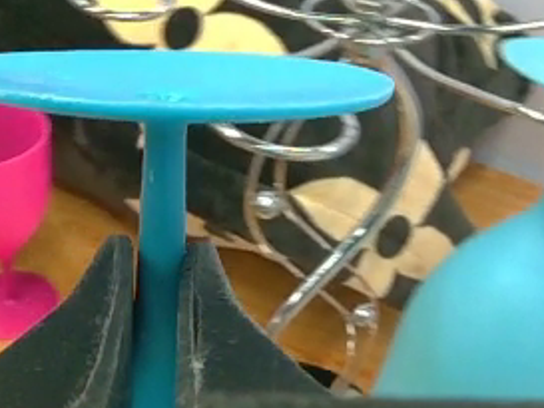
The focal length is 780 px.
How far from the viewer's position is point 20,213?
1.703 feet

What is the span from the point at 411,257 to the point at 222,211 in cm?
14.3

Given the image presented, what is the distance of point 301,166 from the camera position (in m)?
0.517

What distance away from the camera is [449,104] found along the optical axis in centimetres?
63.9

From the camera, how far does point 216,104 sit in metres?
0.108

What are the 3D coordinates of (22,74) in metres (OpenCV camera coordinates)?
(-0.040, -0.021, 0.121)

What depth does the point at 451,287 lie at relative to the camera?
1.013ft

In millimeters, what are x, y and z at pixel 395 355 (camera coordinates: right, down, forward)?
(50, 62, 332)

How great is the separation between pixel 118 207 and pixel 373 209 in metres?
0.300

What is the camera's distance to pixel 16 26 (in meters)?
0.626

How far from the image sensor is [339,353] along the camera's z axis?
610 mm

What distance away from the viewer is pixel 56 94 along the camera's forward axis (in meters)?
0.108

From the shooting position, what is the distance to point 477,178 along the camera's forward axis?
0.820 metres

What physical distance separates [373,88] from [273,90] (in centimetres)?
1.6

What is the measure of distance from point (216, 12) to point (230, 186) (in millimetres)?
134

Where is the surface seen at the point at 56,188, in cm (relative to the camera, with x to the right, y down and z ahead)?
(-20.8, -1.6, 73.5)
